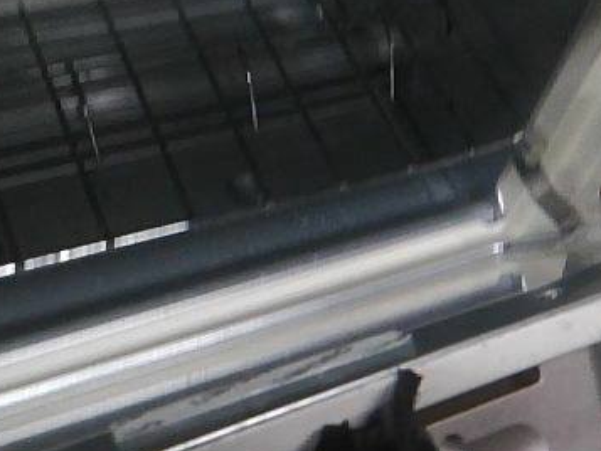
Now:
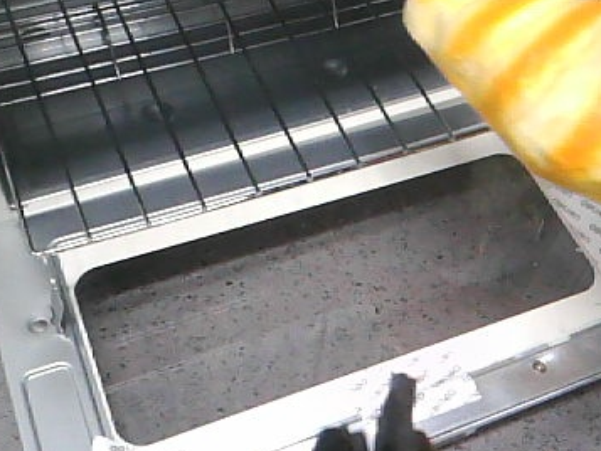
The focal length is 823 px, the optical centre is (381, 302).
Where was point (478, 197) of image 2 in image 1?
hidden
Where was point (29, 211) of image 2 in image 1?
out of view
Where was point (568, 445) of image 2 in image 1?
out of view
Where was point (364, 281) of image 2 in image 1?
out of view
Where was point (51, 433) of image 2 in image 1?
out of view
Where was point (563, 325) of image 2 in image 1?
out of view
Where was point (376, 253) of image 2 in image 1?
out of view
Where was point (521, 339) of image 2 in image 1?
out of view
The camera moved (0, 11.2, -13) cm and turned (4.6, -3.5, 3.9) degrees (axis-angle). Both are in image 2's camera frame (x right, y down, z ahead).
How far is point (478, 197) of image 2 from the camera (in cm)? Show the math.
Same point in image 1: hidden, so can't triangulate
Depth by eye ≈ 44.6 cm
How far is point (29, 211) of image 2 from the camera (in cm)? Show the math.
Same point in image 1: out of view, so can't triangulate
Depth by eye ≈ 36.5 cm
